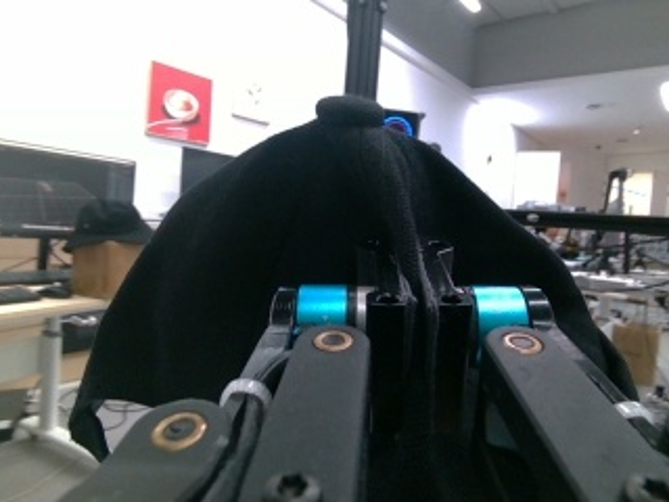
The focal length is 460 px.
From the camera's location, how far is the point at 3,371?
166.6 centimetres

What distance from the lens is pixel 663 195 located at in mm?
4975

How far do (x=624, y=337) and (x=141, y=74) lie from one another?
3929 mm

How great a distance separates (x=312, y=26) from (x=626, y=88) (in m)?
3.557

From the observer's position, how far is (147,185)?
312.6 centimetres

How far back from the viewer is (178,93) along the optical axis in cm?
334.9

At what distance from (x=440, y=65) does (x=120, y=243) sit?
4.819 meters

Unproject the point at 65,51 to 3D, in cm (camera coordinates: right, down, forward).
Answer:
(-159.2, -118.7, 275.9)

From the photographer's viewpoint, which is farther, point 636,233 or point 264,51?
point 264,51

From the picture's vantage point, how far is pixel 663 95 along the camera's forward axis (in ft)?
15.816

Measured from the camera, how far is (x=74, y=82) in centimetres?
280.9

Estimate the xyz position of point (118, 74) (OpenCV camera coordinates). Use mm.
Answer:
(-1398, -1146, 2999)

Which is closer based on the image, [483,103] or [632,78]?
[632,78]

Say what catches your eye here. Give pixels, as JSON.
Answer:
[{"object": "black hat", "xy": [312, 229]}]

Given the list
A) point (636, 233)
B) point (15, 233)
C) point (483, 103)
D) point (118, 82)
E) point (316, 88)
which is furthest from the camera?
point (483, 103)

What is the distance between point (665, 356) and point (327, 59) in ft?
12.804

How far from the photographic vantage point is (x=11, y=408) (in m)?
1.998

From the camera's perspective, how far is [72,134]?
9.204ft
